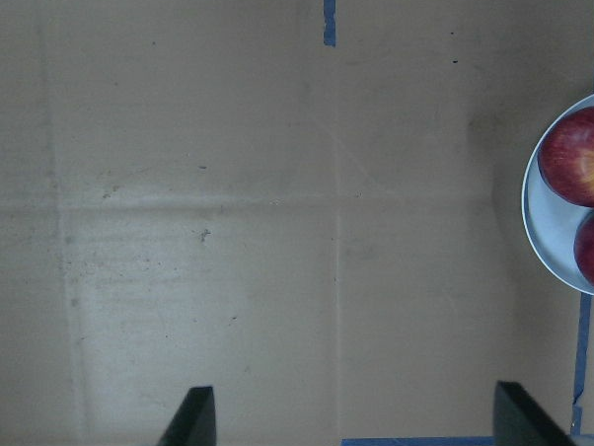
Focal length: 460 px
distance from fingertips to the apple at (x=584, y=156) - 28.0 cm
the plate at (x=554, y=220) vert. offset from the gripper axis, wrist cam - up by 4.4 cm
forward TCP travel left to the plate at (x=554, y=220) - 24.9 cm
left or right from the gripper to the plate at (x=554, y=220) - right
